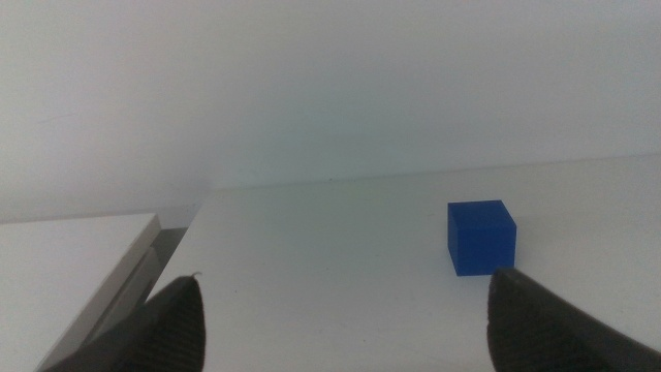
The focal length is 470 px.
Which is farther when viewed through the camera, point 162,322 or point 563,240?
point 563,240

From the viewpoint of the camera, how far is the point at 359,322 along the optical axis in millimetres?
383

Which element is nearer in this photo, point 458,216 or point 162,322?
point 162,322

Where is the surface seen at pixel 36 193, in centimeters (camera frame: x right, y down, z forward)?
(-41.7, 1.1, 66.8)

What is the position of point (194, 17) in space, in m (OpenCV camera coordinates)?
(-0.160, -0.200, 0.557)

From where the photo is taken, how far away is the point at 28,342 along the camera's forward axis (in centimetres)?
39.8

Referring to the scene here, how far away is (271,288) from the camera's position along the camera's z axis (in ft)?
1.430

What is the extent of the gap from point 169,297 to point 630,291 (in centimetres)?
39.9

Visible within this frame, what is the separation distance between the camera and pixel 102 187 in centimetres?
66.1

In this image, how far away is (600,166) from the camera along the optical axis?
23.59 inches

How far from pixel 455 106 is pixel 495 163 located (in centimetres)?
9.8

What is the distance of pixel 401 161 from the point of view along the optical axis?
62.9 cm

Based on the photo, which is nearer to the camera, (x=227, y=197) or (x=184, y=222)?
(x=227, y=197)

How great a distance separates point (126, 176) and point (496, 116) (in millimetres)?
502

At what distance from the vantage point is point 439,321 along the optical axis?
37.4cm

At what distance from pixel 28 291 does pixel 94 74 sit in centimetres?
27.3

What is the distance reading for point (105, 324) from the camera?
465 mm

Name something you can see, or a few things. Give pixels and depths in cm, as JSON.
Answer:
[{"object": "blue cube", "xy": [482, 237], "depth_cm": 39.8}]
